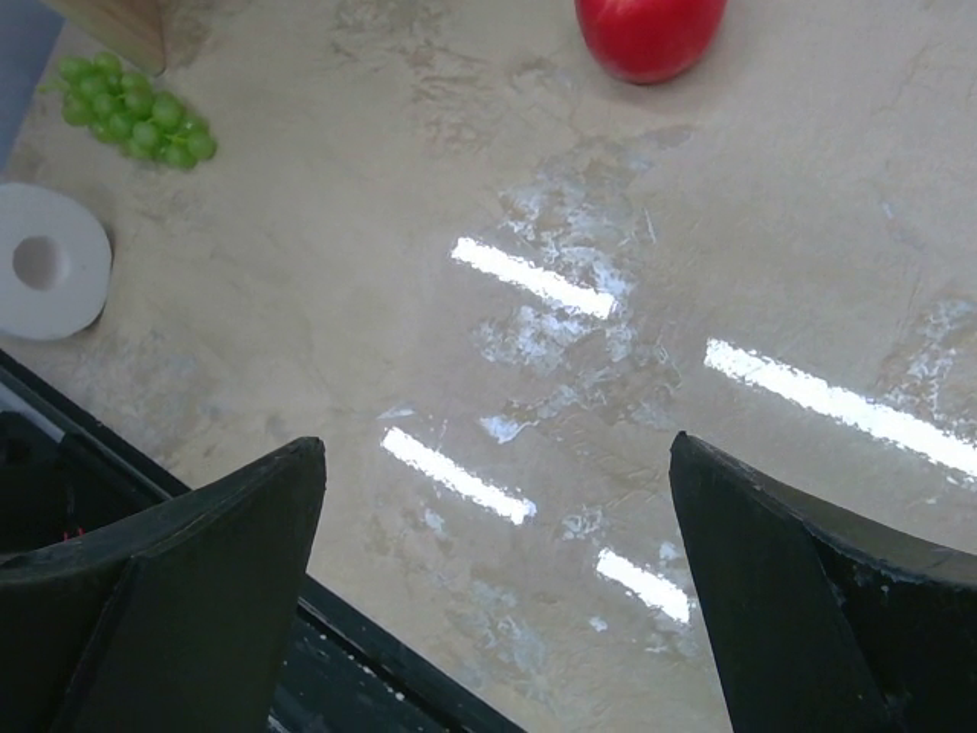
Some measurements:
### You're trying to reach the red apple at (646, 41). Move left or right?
right

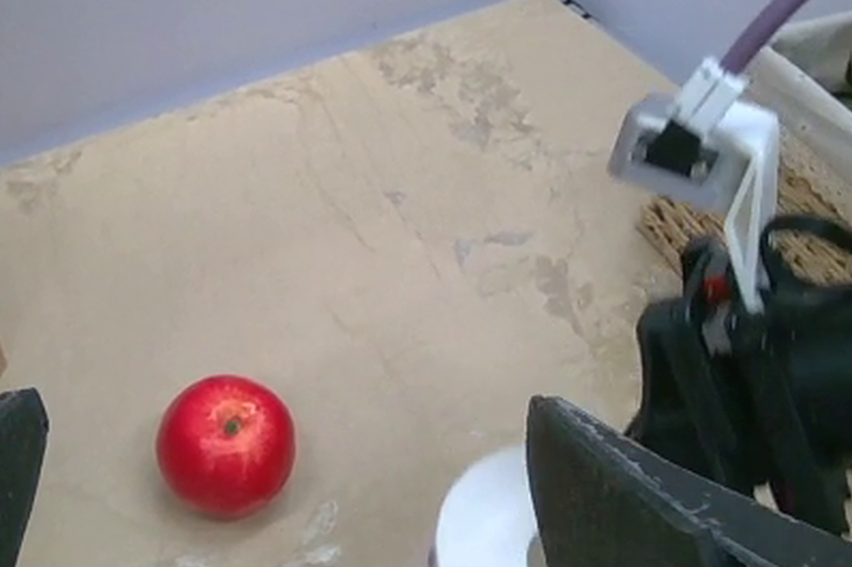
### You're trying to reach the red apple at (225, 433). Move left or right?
left

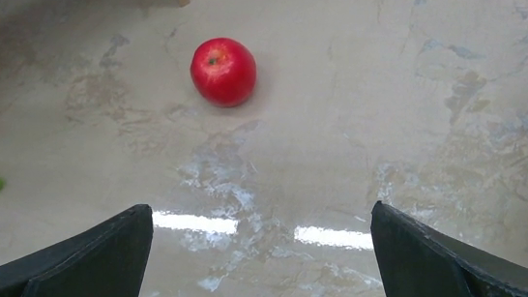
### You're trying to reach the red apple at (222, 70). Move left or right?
left

